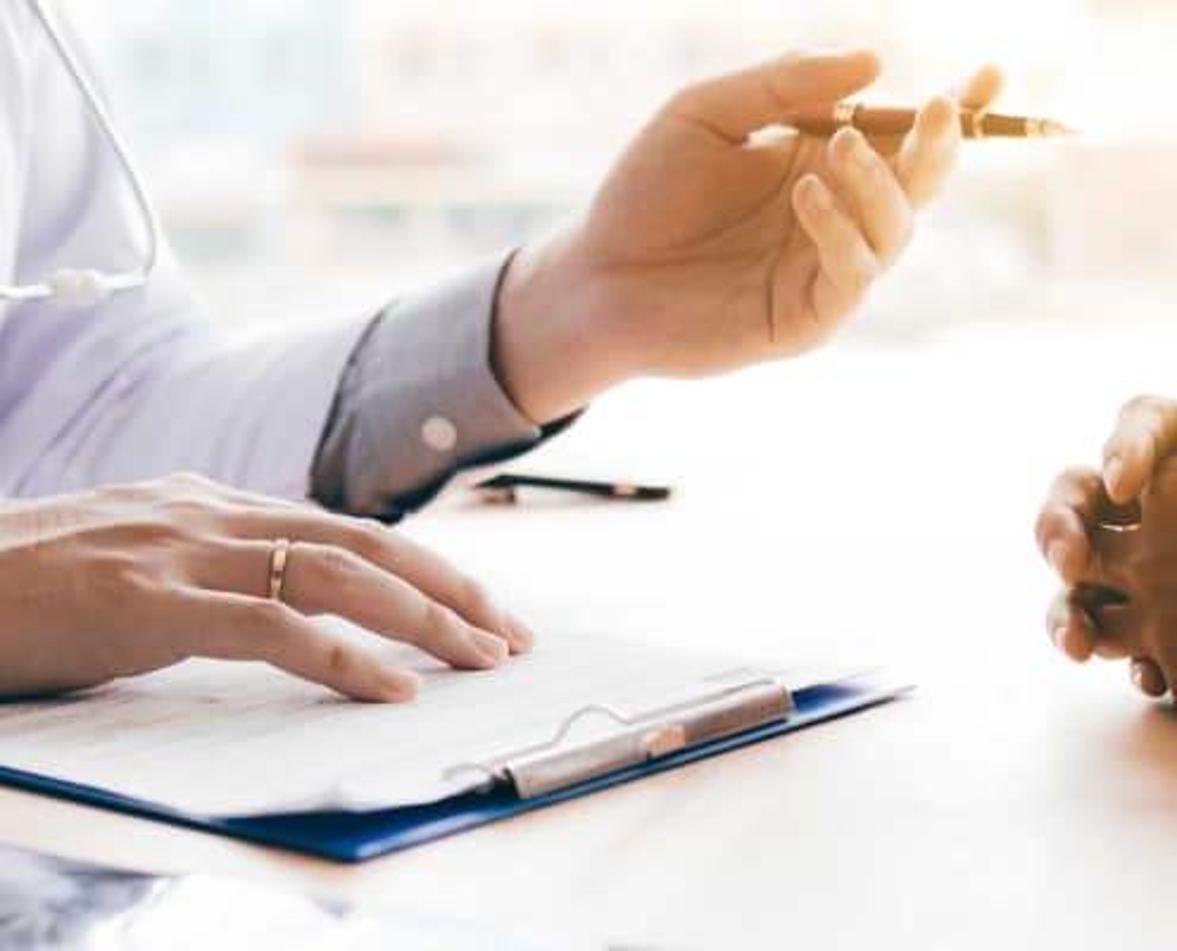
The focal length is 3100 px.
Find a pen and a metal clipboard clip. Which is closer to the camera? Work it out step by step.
Pen: at (907, 122), depth ≈ 114.9 cm
Metal clipboard clip: at (633, 738), depth ≈ 91.0 cm
Compare the depths: 91.0 < 114.9
Closer: metal clipboard clip
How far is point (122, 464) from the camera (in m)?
1.33
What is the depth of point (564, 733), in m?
0.91
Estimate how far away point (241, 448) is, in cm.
130.9
